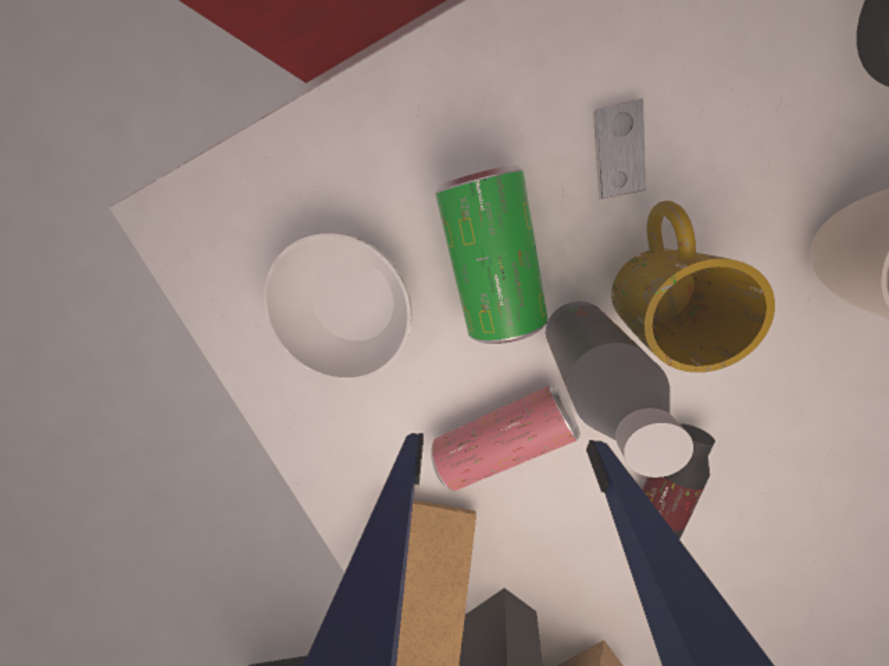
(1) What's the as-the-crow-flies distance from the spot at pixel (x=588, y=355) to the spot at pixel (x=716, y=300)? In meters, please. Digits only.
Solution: 0.135
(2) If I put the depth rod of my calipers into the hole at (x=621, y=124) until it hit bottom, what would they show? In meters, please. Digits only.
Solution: 0.005
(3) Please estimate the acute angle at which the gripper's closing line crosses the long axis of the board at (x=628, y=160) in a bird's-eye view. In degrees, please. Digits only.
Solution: 77
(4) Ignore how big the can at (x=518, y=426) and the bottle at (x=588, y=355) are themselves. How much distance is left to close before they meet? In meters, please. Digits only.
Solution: 0.023
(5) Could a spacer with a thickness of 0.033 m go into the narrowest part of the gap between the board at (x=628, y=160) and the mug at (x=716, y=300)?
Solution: No
